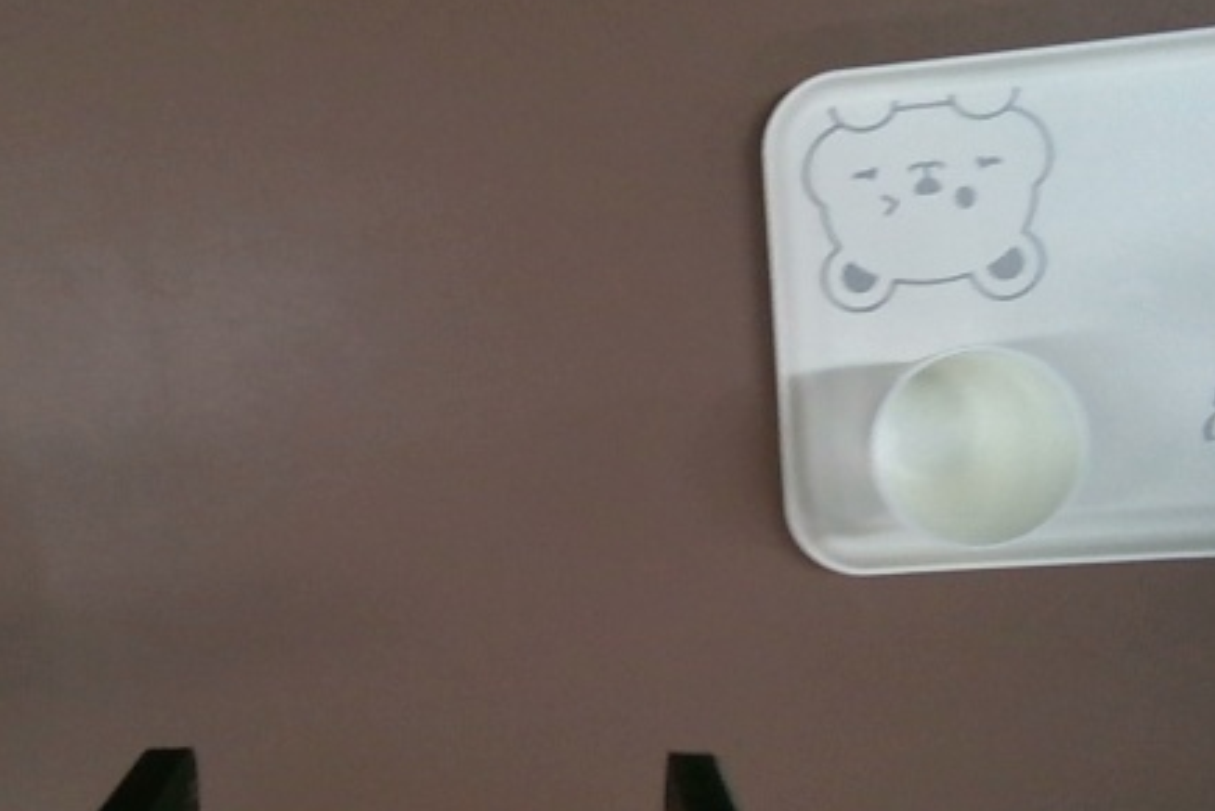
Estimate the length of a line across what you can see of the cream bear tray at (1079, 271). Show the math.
Physical span ≈ 21.9 cm
Edge pixels: (1069, 49), (1095, 559)
Apparent span = √((1095 - 1069)² + (559 - 49)²) = 511 px
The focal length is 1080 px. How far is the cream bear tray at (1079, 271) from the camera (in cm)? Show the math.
Distance from the camera = focal length × physical span / apparent span = 1080 × 21.9 / 511 = 46.3 cm
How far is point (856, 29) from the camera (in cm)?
46.8
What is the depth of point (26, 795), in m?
0.57
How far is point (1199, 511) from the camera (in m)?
0.47
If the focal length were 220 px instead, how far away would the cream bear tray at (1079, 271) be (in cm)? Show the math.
Distance from the camera = focal length × physical span / apparent span = 220 × 21.9 / 511 = 9.4 cm
